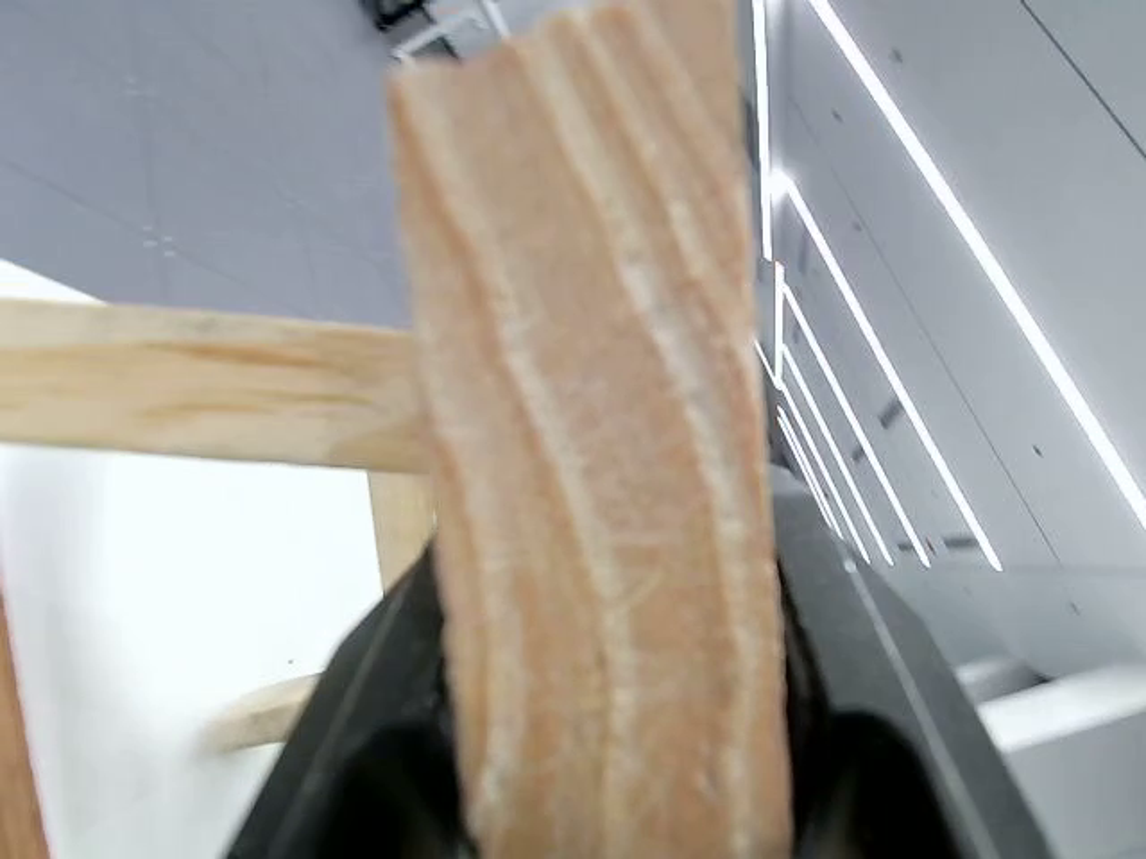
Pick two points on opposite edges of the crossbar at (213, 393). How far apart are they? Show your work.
Real span: about 2.5 cm
Edge pixels: (209, 457), (220, 314)
Span in pixels = sqrt((220 - 209)^2 + (457 - 314)^2) = 143 px
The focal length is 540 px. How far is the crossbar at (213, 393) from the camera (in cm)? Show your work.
Distance from the camera = focal length * real span / span in pixels = 540 * 2.5 / 143 = 9.4 cm
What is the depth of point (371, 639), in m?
0.064
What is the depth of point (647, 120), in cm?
6.1
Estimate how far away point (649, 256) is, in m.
0.060
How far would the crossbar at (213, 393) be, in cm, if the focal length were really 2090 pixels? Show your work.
Distance from the camera = focal length * real span / span in pixels = 2090 * 2.5 / 143 = 36.5 cm
